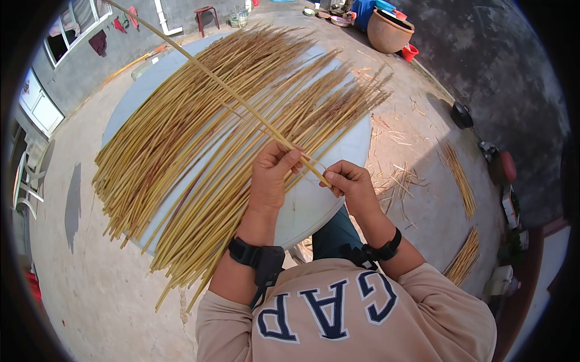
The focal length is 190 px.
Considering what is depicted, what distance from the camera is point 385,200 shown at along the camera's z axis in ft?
3.777

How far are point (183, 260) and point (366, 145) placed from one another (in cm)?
49.1

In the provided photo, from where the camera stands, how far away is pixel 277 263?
24.6 cm

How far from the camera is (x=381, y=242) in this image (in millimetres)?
297

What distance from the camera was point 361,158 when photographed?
419 mm

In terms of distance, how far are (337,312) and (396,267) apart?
16.1cm

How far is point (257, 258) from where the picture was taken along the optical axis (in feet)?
0.880

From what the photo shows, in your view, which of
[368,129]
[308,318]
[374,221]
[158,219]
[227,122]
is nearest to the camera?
[308,318]

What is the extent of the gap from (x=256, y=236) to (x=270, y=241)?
38 mm

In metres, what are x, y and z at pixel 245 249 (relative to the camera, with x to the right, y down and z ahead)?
(-0.070, 0.108, 0.264)

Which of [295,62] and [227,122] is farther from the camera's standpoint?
[295,62]

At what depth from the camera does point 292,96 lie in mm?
462

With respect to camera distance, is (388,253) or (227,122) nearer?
(388,253)

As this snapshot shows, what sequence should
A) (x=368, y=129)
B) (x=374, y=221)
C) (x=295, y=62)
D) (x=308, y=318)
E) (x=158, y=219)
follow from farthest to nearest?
(x=295, y=62) > (x=368, y=129) > (x=158, y=219) > (x=374, y=221) > (x=308, y=318)

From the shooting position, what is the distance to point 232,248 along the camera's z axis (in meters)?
0.276

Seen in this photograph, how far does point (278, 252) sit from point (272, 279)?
0.155ft

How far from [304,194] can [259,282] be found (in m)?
0.193

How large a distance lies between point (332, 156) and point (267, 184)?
0.667 ft

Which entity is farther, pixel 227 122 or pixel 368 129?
pixel 368 129

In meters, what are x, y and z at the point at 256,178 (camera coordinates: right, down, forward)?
(-0.053, -0.001, 0.277)

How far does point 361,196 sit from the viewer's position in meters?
0.287

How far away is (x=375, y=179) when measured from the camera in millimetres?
1191

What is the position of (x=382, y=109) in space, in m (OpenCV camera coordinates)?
(0.837, -0.639, 1.477)
